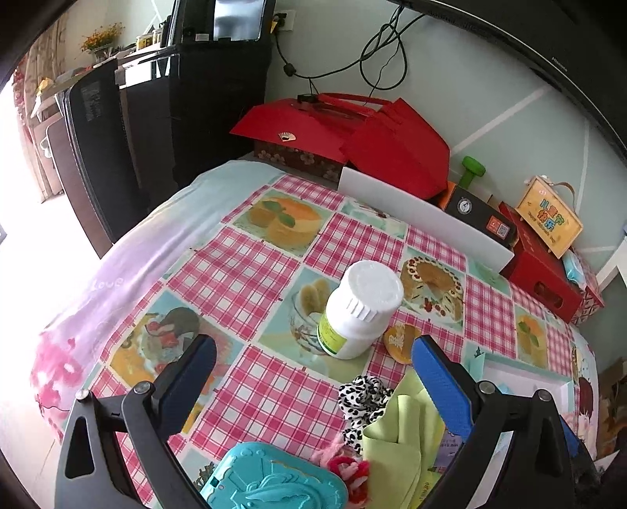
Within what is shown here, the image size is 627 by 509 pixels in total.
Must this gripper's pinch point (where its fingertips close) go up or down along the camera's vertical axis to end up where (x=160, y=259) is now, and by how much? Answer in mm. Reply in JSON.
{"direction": "up", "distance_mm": 48}

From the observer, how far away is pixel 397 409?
16.8 cm

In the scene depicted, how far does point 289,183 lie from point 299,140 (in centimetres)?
14.3

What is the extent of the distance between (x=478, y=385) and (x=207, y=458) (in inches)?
8.63

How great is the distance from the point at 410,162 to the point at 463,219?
0.488ft

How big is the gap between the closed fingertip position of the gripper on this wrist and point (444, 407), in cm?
8.1

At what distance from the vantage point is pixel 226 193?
0.370m

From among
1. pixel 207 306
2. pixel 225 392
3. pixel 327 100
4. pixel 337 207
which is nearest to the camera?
pixel 225 392

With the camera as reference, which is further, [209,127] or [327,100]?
[209,127]

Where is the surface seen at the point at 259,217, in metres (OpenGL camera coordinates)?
(-0.078, 0.077, -0.344)

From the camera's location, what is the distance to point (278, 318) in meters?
0.256

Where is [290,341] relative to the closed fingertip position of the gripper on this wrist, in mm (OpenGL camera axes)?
(-22, -41, -113)

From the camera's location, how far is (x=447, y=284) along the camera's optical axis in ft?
1.063

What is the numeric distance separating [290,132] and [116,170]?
434 mm

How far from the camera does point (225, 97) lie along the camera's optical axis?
463 mm

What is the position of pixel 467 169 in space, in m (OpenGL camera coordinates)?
(0.430, 0.277, -0.524)

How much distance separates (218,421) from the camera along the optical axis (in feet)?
0.580

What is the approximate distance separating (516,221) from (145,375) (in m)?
0.808

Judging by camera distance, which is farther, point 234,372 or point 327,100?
point 327,100

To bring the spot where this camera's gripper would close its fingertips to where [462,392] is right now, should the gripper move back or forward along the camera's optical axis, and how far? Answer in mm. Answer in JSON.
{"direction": "back", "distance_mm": 67}

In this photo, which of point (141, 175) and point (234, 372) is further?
point (141, 175)

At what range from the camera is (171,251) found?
0.276 metres

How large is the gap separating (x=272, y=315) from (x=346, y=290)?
11.3 centimetres

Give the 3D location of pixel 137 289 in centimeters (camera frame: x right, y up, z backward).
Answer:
(-21.0, -2.4, -23.2)

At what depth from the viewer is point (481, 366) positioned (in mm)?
214

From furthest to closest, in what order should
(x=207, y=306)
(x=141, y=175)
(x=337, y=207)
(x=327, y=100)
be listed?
(x=141, y=175) → (x=327, y=100) → (x=337, y=207) → (x=207, y=306)

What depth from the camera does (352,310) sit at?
0.575 ft
